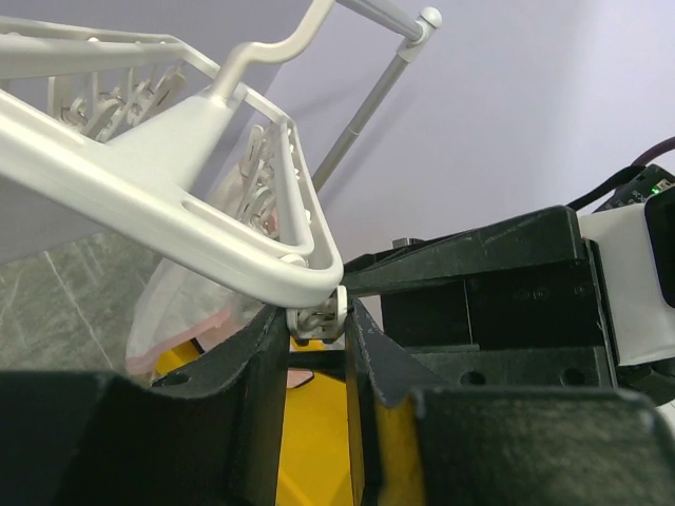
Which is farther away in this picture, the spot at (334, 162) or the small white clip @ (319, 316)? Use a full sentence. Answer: Ranking the spot at (334, 162) and the small white clip @ (319, 316) by depth, the farther comes out as the spot at (334, 162).
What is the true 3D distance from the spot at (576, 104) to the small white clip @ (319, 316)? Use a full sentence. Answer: The spot at (576, 104) and the small white clip @ (319, 316) sit about 66.4 centimeters from each other.
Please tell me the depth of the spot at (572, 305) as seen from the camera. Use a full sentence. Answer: The spot at (572, 305) is at a depth of 15.5 centimeters.
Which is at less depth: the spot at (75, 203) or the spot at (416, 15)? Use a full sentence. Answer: Out of the spot at (75, 203) and the spot at (416, 15), closest to the camera is the spot at (75, 203).
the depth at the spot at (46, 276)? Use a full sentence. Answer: From the viewpoint of this photo, the spot at (46, 276) is 58.6 centimeters away.
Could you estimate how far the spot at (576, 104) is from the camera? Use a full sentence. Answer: Judging by eye, the spot at (576, 104) is 63.1 centimeters from the camera.
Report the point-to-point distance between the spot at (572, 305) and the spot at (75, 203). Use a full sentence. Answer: Taking depth into account, the spot at (572, 305) and the spot at (75, 203) are 16.7 centimeters apart.
